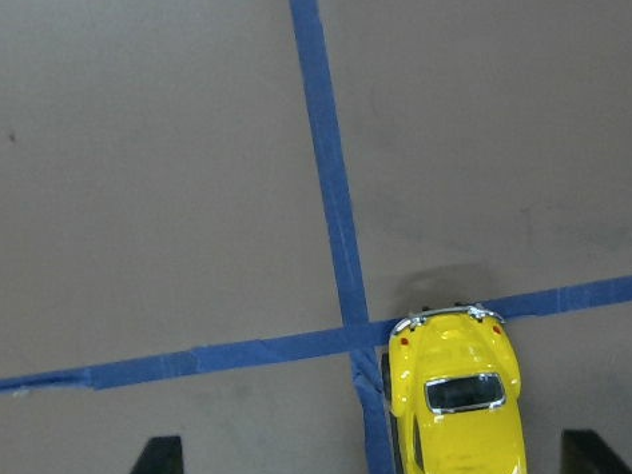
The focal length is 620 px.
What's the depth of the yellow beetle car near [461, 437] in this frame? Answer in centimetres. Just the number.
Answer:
21.0
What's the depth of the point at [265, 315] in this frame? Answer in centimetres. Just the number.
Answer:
23.5
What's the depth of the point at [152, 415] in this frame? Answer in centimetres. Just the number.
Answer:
24.1
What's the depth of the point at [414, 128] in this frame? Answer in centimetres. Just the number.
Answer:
22.4
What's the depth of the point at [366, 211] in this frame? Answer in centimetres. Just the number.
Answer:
22.9
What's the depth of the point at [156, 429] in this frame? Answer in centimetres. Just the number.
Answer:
24.2
